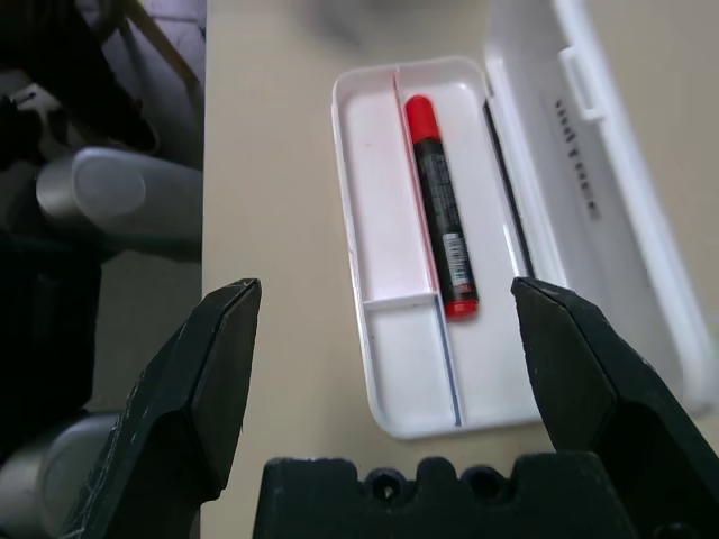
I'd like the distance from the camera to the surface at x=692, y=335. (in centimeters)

Maybe 11.3 centimeters.

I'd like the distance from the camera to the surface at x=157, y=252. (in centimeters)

Maybe 43.5 centimeters.

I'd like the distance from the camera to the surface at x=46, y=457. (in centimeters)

Maybe 30.8 centimeters.

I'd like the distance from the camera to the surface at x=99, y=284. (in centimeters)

Maybe 40.0 centimeters.

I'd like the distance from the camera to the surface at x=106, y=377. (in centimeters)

Maybe 103.8 centimeters.

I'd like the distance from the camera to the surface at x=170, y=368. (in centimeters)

Maybe 8.2 centimeters.

